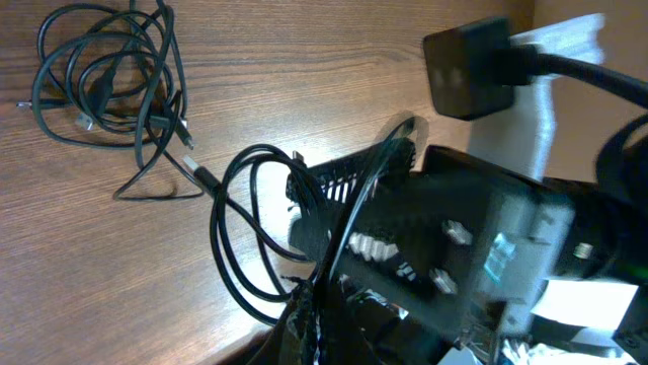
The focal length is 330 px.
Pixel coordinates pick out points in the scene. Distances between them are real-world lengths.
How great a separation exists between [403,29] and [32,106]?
41.5 centimetres

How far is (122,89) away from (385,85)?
0.317 metres

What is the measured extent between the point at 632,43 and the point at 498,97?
25.34 inches

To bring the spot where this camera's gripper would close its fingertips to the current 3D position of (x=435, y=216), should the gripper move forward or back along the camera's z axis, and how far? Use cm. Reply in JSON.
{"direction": "forward", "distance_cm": 3.0}

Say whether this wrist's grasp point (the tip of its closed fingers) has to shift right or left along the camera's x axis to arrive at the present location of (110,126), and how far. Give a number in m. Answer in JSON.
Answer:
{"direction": "left", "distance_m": 0.175}

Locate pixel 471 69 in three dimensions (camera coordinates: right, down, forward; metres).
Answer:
(0.061, -0.047, 0.137)

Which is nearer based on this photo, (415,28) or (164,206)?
(164,206)

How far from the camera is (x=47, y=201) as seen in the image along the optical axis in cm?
25.5

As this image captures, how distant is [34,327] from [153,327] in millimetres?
94

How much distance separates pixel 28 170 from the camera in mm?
244

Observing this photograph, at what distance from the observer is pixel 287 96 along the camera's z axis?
36.4 cm

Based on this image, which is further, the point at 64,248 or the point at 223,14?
the point at 223,14

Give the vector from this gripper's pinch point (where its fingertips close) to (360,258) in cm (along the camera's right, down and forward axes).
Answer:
(1.6, -0.3, 4.0)

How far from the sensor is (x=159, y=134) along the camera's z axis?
0.292 metres

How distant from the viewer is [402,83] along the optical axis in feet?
1.558

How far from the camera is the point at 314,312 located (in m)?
0.074

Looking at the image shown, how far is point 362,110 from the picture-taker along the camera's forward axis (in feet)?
1.440

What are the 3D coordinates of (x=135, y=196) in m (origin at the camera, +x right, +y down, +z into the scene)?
(-0.170, 0.012, 0.293)

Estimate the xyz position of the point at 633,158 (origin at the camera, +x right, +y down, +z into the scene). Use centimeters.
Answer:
(13.9, -1.1, 14.7)

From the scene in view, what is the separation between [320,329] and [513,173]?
11.1 centimetres

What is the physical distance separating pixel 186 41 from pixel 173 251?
20.0 cm

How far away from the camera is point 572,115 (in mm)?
655

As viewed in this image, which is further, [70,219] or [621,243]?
[70,219]

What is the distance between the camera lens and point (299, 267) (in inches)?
17.09

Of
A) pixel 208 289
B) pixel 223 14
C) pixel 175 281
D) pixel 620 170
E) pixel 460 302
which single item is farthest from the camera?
pixel 208 289

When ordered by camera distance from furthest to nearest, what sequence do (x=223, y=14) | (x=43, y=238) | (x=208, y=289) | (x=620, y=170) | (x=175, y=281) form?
(x=208, y=289) > (x=175, y=281) > (x=223, y=14) > (x=43, y=238) > (x=620, y=170)

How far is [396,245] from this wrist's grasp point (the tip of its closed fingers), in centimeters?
4.9
